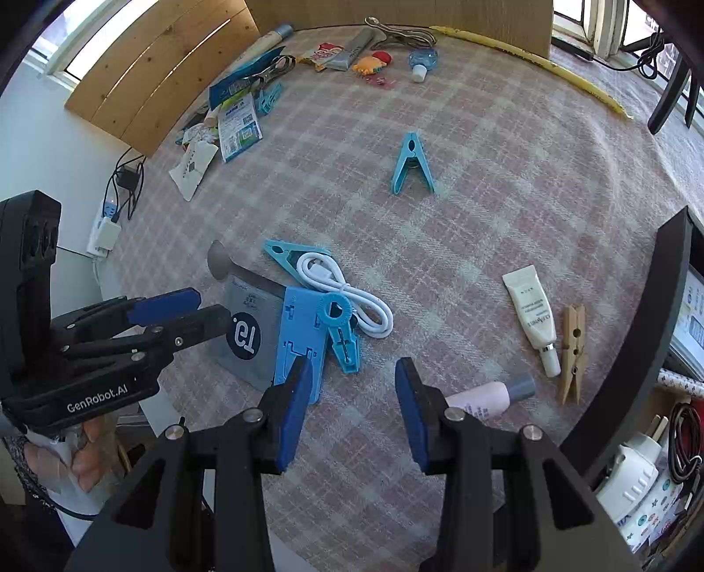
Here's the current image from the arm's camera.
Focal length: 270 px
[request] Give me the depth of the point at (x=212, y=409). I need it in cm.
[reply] 19.9 cm.
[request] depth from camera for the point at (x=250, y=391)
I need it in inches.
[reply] 7.4 in.
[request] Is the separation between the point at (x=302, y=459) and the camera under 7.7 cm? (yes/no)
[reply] No.
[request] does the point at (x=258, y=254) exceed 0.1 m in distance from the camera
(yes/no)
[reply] Yes.
